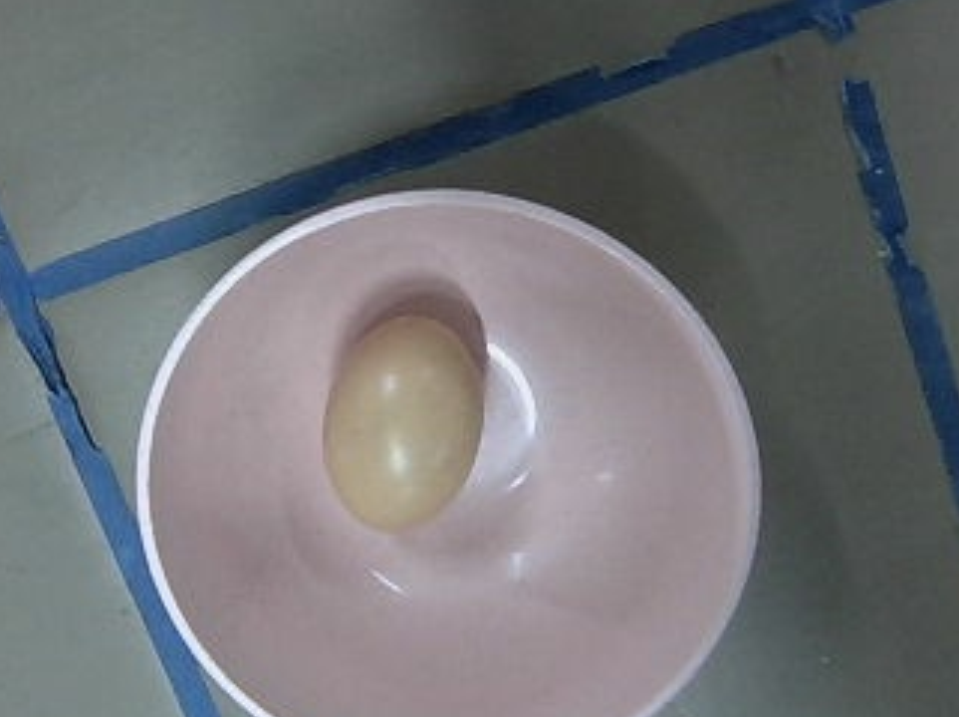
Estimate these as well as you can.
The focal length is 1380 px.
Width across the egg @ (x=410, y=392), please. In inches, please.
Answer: 1.6 inches
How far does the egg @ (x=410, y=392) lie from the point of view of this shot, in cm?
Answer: 36.6 centimeters
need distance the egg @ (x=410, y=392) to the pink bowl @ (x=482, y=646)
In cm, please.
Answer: 7.4 centimeters
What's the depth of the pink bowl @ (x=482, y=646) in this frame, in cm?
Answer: 37.8 centimeters
